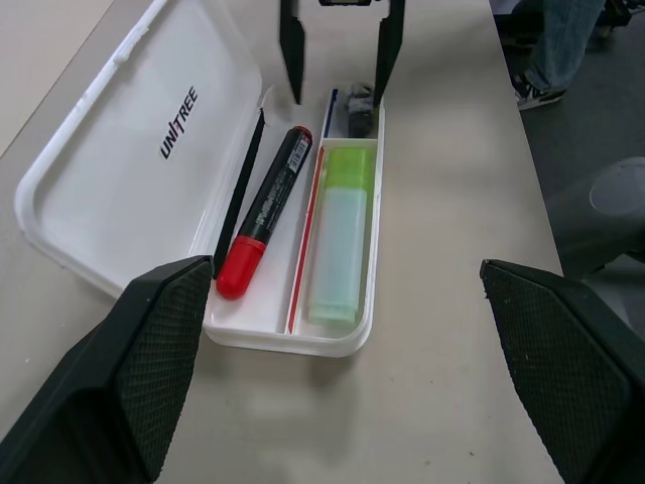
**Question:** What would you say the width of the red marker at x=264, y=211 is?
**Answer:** 0.017 m, roughly.

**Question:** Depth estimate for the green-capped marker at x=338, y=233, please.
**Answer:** Roughly 0.219 m from the viewpoint.

